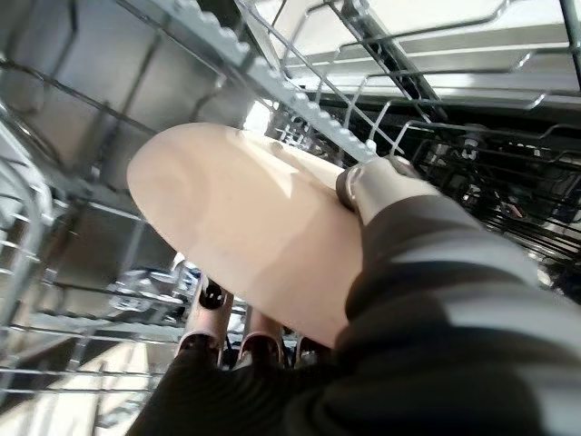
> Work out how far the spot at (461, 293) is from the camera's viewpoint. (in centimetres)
about 4.8 cm
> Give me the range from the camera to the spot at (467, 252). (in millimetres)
about 52 mm
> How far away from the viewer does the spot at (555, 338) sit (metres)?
about 0.044 m
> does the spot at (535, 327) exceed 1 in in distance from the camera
yes
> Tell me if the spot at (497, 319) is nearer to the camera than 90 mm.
yes
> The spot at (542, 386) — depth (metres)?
about 0.039 m
